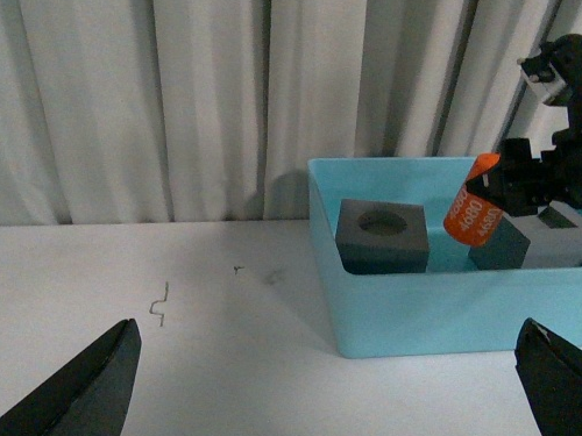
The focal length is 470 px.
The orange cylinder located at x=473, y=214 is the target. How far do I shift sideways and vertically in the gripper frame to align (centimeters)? 15.6 centimeters right and 11.6 centimeters down
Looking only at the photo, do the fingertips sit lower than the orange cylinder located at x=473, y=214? yes
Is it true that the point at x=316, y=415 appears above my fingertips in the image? no
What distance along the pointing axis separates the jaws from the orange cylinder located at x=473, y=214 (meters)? around 0.264 meters
